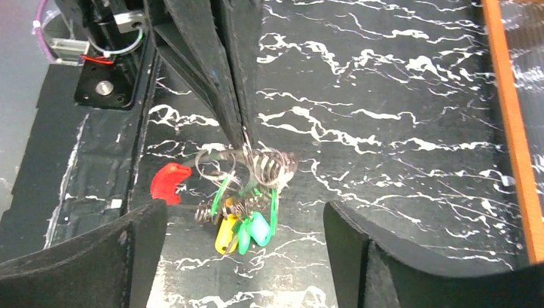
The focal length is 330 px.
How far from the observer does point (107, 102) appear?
0.39 metres

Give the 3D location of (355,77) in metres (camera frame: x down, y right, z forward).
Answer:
(-0.102, 0.111, 0.444)

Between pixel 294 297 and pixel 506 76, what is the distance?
1.295 feet

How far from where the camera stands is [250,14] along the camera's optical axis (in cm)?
14.9

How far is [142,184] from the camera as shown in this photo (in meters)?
0.36

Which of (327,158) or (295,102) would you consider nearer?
(327,158)

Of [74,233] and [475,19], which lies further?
[475,19]

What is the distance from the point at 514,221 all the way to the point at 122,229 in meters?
0.45

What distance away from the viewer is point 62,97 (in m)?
0.39

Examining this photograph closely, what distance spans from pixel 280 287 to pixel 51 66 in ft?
1.26

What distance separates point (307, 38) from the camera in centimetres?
46.1

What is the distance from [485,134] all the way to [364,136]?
6.47 inches

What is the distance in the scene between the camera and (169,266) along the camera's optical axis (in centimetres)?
32.8

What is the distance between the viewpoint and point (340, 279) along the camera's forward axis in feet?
0.39

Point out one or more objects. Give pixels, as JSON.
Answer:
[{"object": "yellow-headed key", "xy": [226, 233]}, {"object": "keyring", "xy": [246, 164]}]

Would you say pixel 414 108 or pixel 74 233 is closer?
pixel 74 233

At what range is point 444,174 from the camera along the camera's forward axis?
40.3 cm

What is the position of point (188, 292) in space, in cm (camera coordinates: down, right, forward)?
(14.0, -8.4, 32.0)
